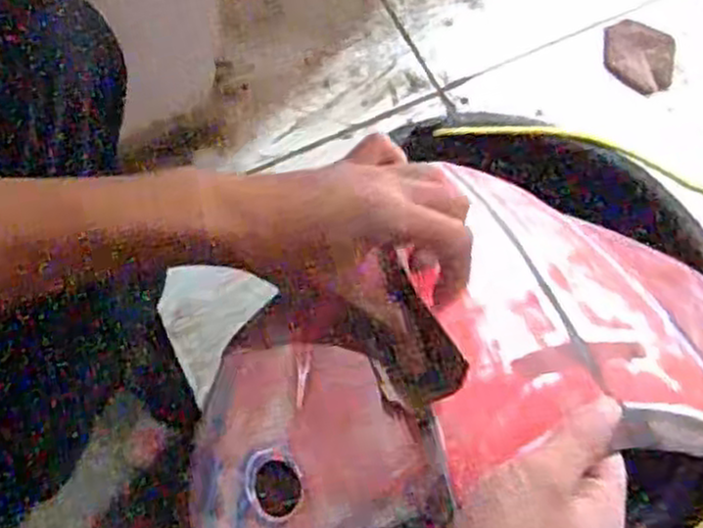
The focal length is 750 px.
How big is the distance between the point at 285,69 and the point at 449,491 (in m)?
0.575

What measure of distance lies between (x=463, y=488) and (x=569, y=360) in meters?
0.090

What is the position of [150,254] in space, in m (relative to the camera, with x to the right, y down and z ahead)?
(-0.105, -0.005, 0.381)

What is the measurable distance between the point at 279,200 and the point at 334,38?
0.529 meters

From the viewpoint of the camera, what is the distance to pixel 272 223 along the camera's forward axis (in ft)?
1.279

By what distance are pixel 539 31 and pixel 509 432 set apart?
675 mm

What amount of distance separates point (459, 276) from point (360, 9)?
56.4 cm

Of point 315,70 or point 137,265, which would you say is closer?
point 137,265

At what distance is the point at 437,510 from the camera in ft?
1.247

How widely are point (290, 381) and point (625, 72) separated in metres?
0.712

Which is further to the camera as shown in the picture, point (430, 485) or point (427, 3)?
point (427, 3)

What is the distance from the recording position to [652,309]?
484mm

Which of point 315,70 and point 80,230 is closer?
point 80,230

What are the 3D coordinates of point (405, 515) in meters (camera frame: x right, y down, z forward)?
(0.022, 0.114, 0.380)

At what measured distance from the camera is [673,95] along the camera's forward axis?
0.926m

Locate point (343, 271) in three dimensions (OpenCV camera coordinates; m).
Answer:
(-0.006, 0.003, 0.399)

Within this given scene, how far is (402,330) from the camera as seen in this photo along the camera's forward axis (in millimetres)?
401

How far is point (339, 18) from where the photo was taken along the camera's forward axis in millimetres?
864

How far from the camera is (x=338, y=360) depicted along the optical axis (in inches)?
15.88

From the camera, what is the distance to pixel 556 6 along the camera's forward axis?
95.8 cm

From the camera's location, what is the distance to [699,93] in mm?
936
